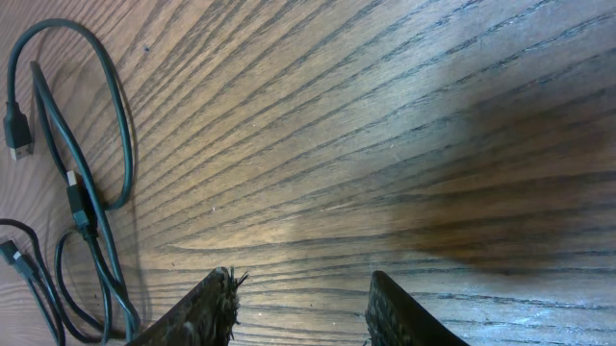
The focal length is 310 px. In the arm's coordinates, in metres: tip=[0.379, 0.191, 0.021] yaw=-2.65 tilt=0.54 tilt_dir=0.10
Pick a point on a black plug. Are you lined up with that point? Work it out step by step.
Black plug: pixel (17, 135)
Where the gripper would land: (343, 246)
Offset right in the picture: about -0.265 m
Offset up in the picture: about 0.027 m
Picture right, in the arm's axes = (cos(yaw), sin(yaw)) = (cos(-2.65), sin(-2.65)) = (-0.882, -0.472)
Picture up, in the arm's axes = (-sin(yaw), cos(yaw)) = (0.472, -0.882)
Move = offset right * picture right + offset up * picture up = -0.265 * (-0.882, -0.472) + 0.027 * (0.472, -0.882) = (0.246, 0.101) m
New position = tip + move = (0.379, 0.191) + (0.246, 0.101) = (0.625, 0.292) m
Distance to move = sqrt(0.246^2 + 0.101^2) = 0.266 m
Lined up (within 0.02 m)? 0.266 >= 0.02, so no
